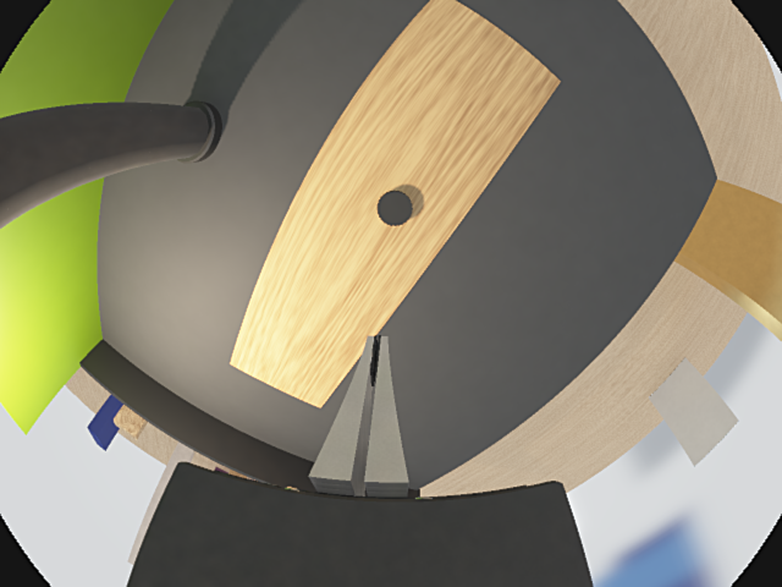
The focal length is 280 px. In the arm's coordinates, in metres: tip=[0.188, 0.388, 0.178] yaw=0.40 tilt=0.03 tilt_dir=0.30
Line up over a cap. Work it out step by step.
Cap: pixel (395, 208)
Going straight down, the gripper lands at: (383, 227)
Gap right in the picture ≈ 0.015 m
Gap up in the picture ≈ 0.028 m
Picture right, in the arm's axes = (cos(yaw), sin(yaw)) = (cos(0.40), sin(0.40)) = (0.921, 0.389)
Picture up, in the arm's axes = (-sin(yaw), cos(yaw)) = (-0.389, 0.921)
Move = gap right × picture right + gap up × picture up = 0.015 × (0.921, 0.389) + 0.028 × (-0.389, 0.921) = (0.003, 0.032) m
Goal = tip + move = (0.188, 0.388) + (0.003, 0.032) = (0.191, 0.420) m
Length of the move = √(0.003² + 0.032²) = 0.032 m
Lined up before moving (within 0.02 m)? 0.032 ≥ 0.02, so no
